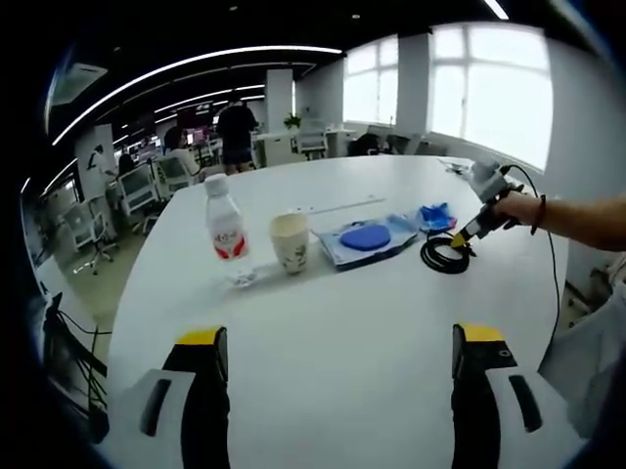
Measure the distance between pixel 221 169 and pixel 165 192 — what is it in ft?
2.787

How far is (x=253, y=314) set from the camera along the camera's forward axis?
0.878ft

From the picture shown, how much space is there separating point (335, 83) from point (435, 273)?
5.125 meters

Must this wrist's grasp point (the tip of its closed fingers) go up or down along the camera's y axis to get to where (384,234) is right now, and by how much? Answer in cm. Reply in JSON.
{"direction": "up", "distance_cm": 6.4}

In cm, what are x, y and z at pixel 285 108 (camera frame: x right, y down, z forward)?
(-131.0, -358.4, 466.3)

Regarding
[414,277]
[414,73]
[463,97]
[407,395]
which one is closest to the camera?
[407,395]

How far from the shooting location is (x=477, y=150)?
1829 millimetres

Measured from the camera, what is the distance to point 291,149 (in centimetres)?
295.9

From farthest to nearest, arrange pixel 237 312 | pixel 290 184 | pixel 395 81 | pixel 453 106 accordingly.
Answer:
1. pixel 395 81
2. pixel 453 106
3. pixel 290 184
4. pixel 237 312

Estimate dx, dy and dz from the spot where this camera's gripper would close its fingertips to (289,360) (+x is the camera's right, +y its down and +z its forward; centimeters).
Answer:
(-5.0, 9.0, 8.9)

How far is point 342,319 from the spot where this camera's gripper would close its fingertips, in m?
0.152

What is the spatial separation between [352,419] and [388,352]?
96mm

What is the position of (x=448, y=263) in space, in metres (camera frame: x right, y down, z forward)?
(0.215, 0.041, 0.345)

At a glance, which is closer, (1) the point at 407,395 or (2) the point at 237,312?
(1) the point at 407,395

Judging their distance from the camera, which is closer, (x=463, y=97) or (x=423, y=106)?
(x=463, y=97)

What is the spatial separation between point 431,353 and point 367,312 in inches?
4.22

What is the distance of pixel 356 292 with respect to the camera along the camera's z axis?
30.5 centimetres

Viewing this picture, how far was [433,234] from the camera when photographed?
43.8cm

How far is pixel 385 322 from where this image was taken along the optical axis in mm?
258

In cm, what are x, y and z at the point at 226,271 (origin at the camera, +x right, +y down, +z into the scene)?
(-16.5, 4.6, 28.7)

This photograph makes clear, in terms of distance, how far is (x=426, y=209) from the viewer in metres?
0.465

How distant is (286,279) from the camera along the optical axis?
0.327 m

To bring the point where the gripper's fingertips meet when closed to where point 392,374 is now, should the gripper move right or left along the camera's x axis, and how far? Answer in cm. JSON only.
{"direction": "right", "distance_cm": 7.0}

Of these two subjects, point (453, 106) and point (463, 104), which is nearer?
point (463, 104)

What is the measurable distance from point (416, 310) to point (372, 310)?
0.216 feet

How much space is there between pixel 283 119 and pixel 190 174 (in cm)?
394.5

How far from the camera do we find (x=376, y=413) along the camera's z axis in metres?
0.157
